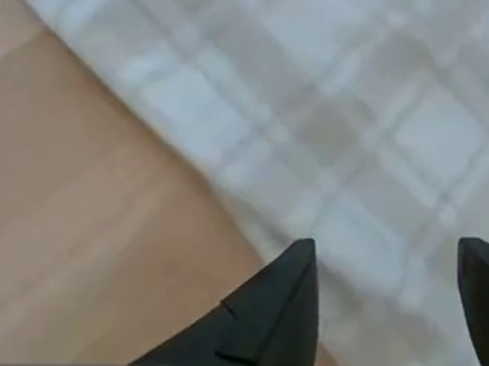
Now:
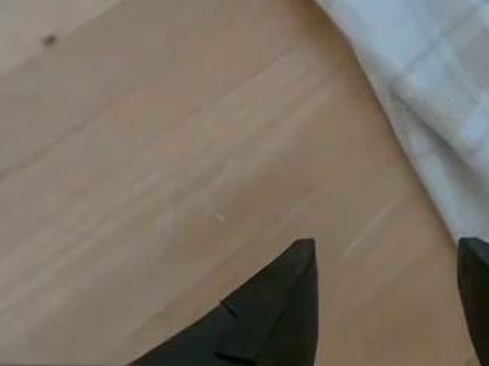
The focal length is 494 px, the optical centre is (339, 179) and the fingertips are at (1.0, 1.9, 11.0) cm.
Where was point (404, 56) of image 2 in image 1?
[220, 148]
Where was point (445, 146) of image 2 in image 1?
[276, 233]
